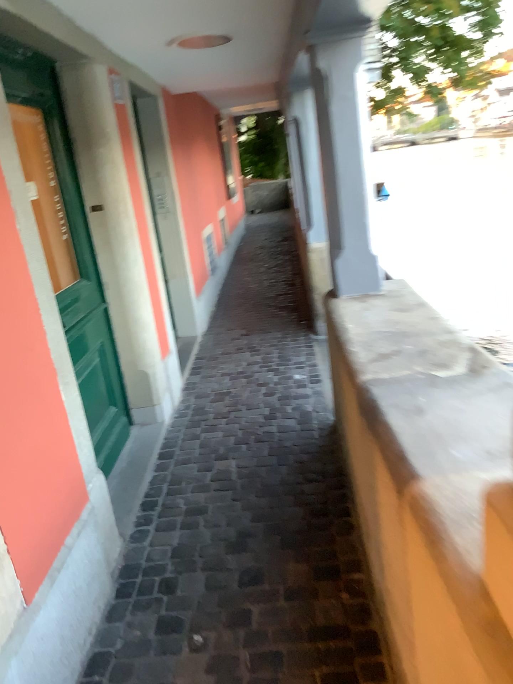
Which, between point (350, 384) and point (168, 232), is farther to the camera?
point (168, 232)

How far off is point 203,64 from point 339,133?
1.77 m

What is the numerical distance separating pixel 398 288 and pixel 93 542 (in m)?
1.68

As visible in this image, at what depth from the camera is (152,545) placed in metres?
2.25

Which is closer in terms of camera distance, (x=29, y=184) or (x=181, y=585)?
(x=29, y=184)

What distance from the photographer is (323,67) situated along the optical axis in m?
2.42

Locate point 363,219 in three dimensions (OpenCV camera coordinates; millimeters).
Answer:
(489, -522, 2576)

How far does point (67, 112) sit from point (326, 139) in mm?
1284

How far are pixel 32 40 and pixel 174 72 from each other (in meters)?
1.75

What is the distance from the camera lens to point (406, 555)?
49.6 inches

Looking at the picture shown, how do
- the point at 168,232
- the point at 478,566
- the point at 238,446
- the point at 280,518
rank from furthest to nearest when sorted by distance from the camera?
the point at 168,232 > the point at 238,446 > the point at 280,518 > the point at 478,566

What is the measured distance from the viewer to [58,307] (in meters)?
2.47

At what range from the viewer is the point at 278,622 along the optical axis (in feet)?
5.83

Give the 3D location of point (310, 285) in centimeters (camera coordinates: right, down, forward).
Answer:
(44, -39, 462)

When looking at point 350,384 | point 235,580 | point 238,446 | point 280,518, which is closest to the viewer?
point 350,384

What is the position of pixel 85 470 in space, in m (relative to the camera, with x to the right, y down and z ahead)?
(-0.59, 0.47, 1.97)

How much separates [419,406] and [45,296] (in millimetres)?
1175

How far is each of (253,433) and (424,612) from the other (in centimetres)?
200

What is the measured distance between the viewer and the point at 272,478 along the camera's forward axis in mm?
2600

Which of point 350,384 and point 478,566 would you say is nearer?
point 478,566

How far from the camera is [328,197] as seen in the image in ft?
8.27

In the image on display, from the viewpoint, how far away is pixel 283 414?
10.6ft

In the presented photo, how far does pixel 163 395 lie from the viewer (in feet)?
10.9
